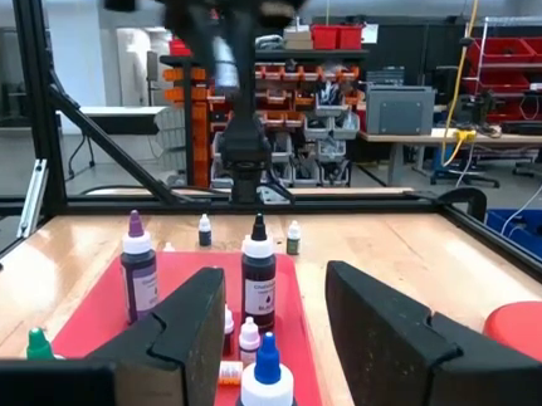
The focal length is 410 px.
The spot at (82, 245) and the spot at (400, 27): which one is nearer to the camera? the spot at (82, 245)
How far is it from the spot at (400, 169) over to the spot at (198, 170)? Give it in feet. approximately 4.0 ft
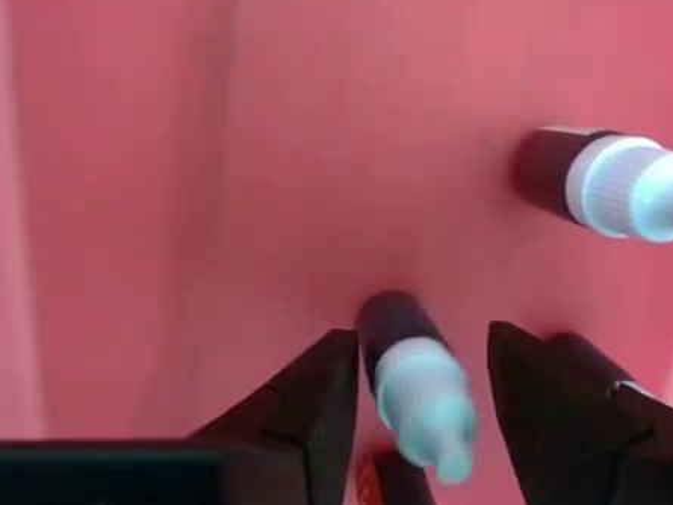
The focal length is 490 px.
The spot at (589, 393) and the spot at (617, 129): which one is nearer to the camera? the spot at (589, 393)
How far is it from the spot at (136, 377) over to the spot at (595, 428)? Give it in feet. approximately 0.3 ft
